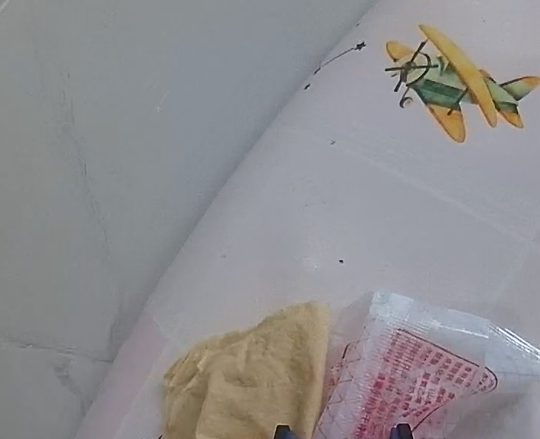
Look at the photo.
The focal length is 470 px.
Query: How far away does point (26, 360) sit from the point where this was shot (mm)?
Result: Around 218 millimetres
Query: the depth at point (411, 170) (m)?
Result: Around 0.192 metres
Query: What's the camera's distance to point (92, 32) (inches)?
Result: Around 6.9 inches
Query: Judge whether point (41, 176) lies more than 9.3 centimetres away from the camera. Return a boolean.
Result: True
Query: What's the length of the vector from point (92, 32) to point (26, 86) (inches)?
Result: Around 1.3 inches
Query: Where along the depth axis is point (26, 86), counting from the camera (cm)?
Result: Around 16.8 centimetres
